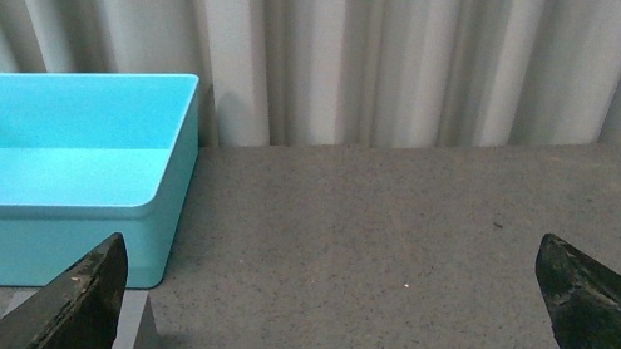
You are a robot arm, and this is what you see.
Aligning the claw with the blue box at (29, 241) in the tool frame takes 0.21 m left and 0.21 m down.
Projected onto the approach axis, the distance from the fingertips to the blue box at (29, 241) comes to 0.23 m.
